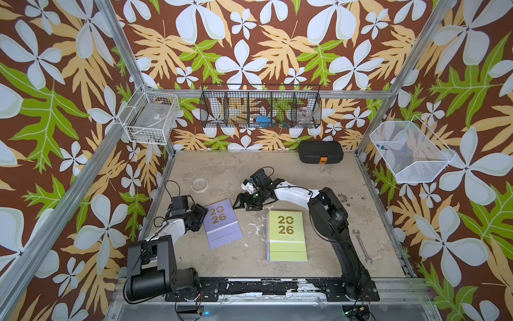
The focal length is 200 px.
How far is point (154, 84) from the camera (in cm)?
93.0
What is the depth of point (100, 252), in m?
0.69
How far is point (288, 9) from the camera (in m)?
0.71
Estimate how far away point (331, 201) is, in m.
0.60
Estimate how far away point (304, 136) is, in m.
1.19
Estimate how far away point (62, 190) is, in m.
0.55
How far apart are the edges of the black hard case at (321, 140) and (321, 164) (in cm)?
16.8
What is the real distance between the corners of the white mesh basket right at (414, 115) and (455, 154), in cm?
24.9
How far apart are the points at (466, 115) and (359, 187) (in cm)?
53.9
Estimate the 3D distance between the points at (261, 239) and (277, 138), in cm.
60.5
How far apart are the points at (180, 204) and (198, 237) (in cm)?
23.8
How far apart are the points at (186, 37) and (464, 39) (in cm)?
97.0
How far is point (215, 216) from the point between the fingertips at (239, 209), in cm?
12.1
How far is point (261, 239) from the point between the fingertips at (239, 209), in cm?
17.6
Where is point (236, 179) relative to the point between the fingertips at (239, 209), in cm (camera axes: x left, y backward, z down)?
3.2, -16.2, -13.8
